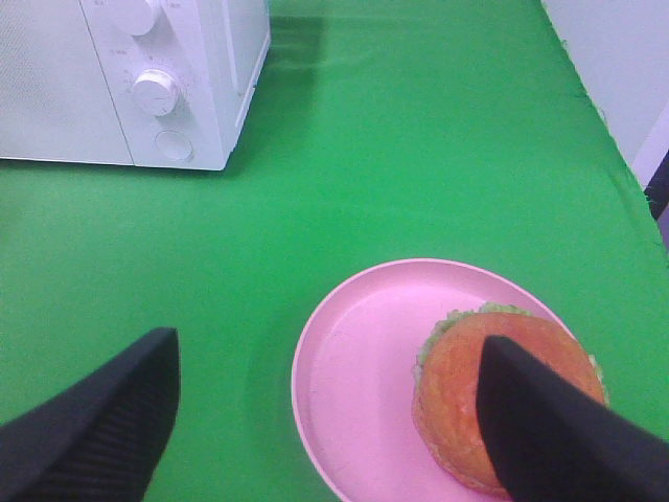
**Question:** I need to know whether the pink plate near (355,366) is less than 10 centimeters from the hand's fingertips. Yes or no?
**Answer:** No

